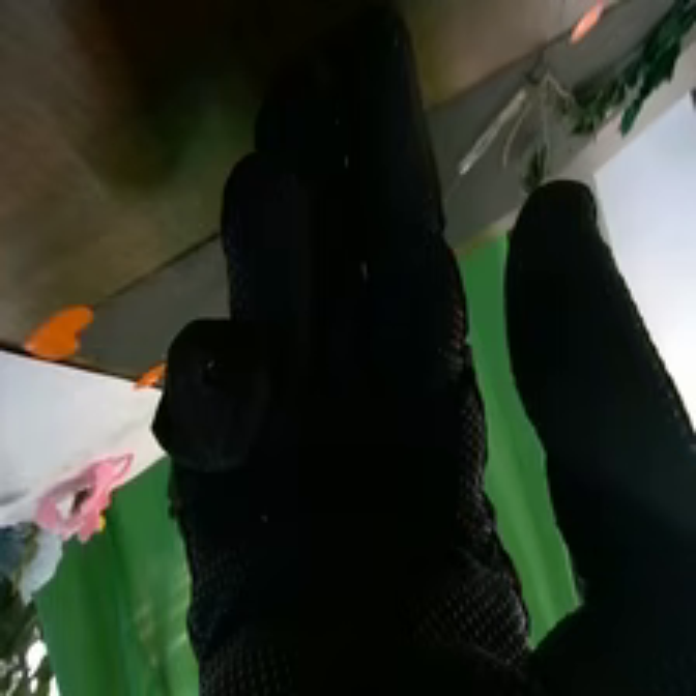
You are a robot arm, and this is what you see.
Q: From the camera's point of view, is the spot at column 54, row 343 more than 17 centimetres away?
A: No
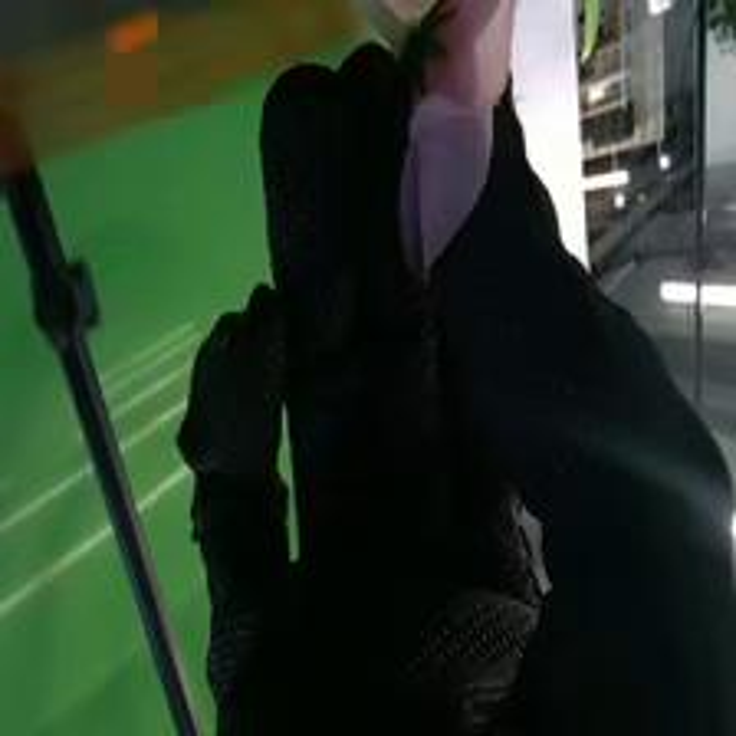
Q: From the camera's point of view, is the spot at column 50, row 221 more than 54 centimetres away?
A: No
